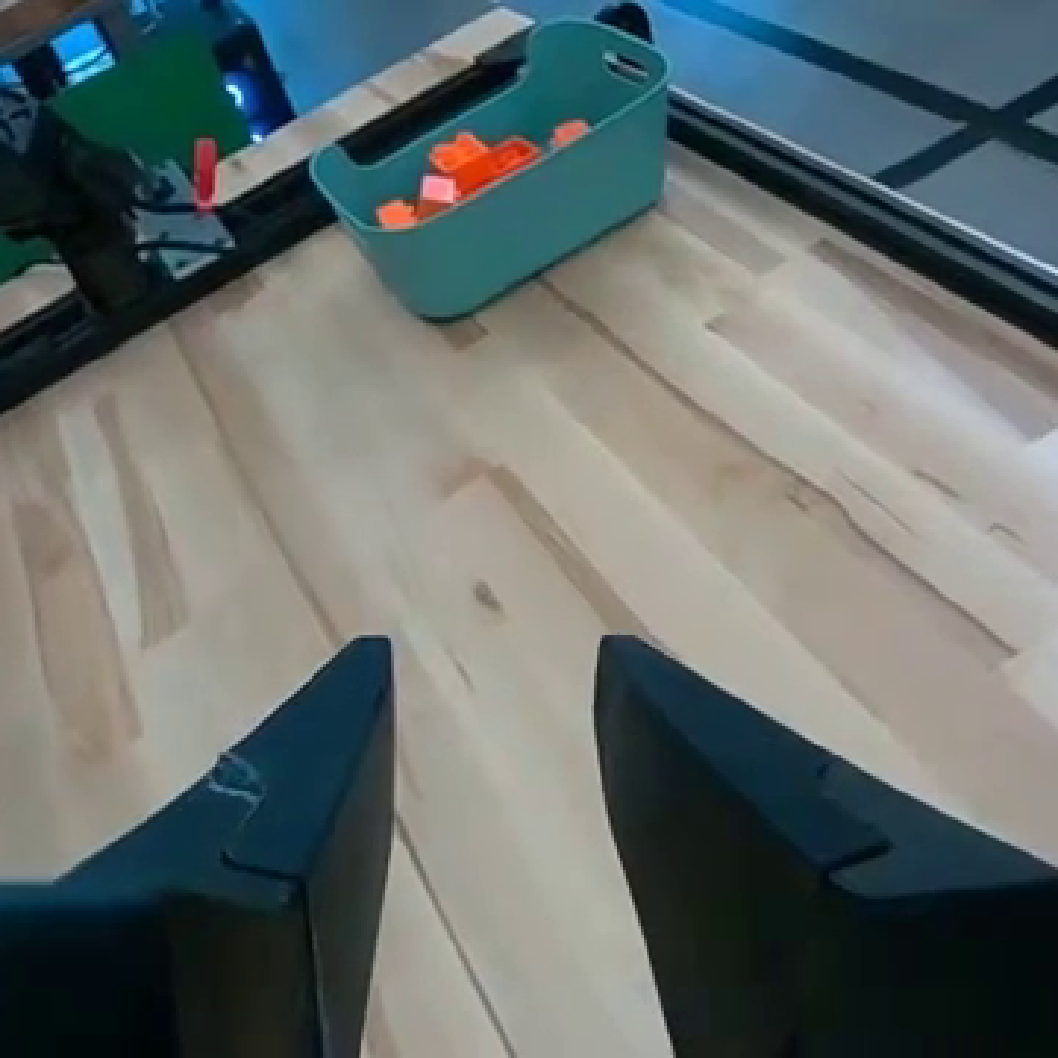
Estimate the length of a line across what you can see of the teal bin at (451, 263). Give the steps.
Actual size ≈ 20.8 cm
Opposite edges: (361, 251), (670, 74)
Size in pixels = sqrt((670 - 361)^2 + (251 - 74)^2) = 356 px
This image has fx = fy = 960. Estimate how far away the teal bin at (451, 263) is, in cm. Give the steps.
Depth = focal length * actual size / size in pixels = 960 * 20.8 / 356 = 56.1 cm
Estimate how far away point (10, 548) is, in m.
0.582
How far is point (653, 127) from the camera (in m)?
0.538
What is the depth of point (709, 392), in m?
0.479
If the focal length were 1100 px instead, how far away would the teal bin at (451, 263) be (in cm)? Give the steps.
Depth = focal length * actual size / size in pixels = 1100 * 20.8 / 356 = 64.3 cm
